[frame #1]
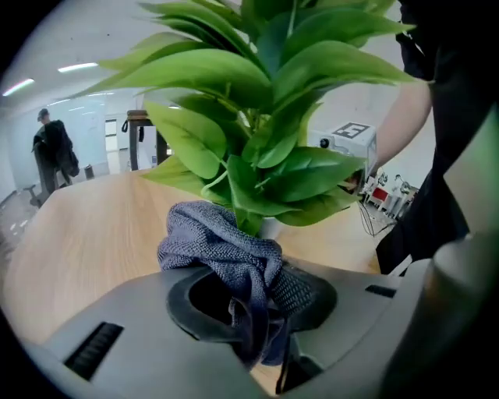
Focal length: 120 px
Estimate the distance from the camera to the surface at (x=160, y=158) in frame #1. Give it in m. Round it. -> 0.55
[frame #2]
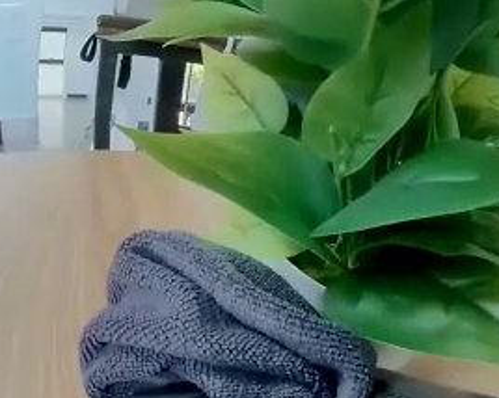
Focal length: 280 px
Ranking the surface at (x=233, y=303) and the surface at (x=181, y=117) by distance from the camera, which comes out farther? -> surface at (x=181, y=117)
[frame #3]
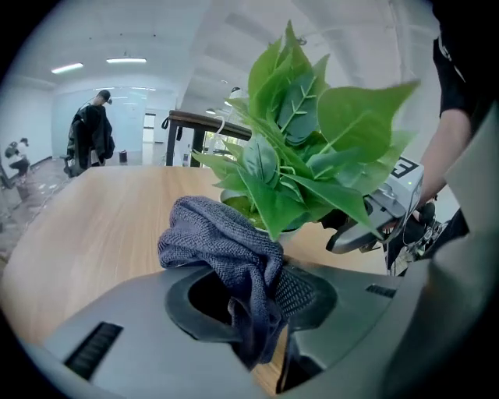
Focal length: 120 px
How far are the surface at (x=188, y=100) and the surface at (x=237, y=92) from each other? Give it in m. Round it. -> 5.89
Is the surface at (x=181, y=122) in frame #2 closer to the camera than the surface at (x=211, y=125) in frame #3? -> no
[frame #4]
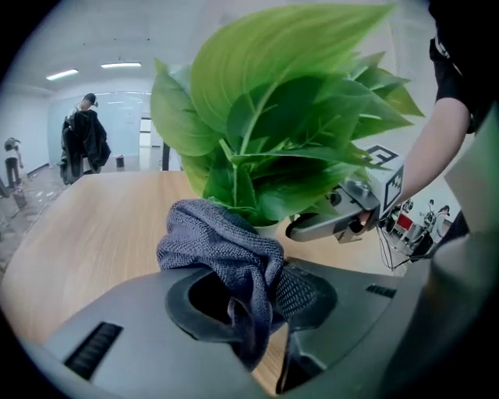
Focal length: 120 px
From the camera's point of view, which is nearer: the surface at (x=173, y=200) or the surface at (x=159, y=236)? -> surface at (x=159, y=236)
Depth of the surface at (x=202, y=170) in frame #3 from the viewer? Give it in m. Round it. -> 0.56
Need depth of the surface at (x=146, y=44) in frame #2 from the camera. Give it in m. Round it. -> 0.59
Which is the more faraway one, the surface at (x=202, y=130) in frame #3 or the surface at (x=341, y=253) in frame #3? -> surface at (x=202, y=130) in frame #3
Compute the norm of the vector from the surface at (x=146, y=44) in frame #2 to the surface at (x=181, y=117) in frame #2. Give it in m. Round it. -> 0.19
